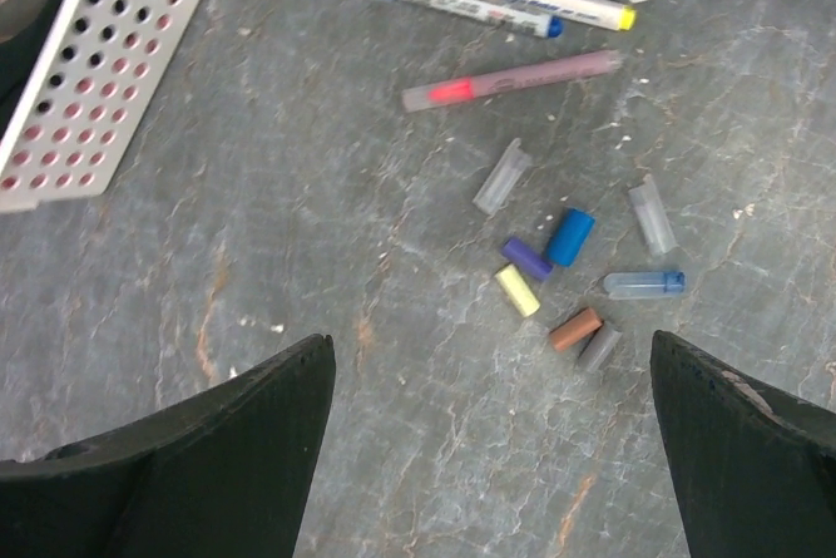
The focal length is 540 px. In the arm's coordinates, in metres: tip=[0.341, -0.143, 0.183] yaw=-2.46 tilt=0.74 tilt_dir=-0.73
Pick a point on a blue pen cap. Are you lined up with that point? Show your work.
Blue pen cap: at (575, 227)
Spot straight below the gripper: (535, 265)
Gap right in the image ≈ 0.023 m
Gap up in the image ≈ 0.022 m
Image right, in the arm's axes = (cos(yaw), sin(yaw)) = (cos(-2.46), sin(-2.46)) = (-0.777, -0.630)
Image up, in the arm's axes = (-sin(yaw), cos(yaw)) = (0.630, -0.777)
Move = gap right × image right + gap up × image up = 0.023 × (-0.777, -0.630) + 0.022 × (0.630, -0.777) = (-0.004, -0.032) m
Target = tip + move = (0.341, -0.143) + (-0.004, -0.032) = (0.337, -0.175) m
Length of the move = √((-0.004)² + (-0.032)²) = 0.032 m
Lined up (within 0.02 m)? 0.032 ≥ 0.02, so no
